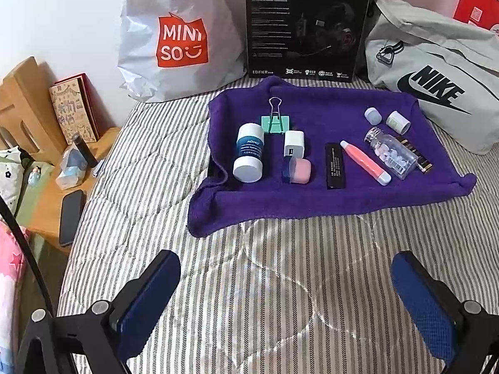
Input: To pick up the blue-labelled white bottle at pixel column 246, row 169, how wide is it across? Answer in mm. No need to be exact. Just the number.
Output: 31
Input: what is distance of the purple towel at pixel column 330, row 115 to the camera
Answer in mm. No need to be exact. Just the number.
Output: 409
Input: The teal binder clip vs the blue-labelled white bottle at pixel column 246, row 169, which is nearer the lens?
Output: blue-labelled white bottle
